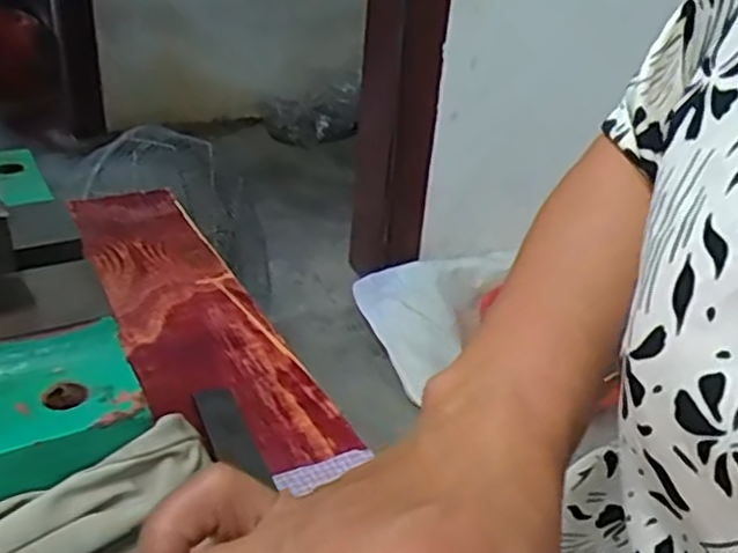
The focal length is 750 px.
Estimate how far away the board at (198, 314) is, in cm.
41.1
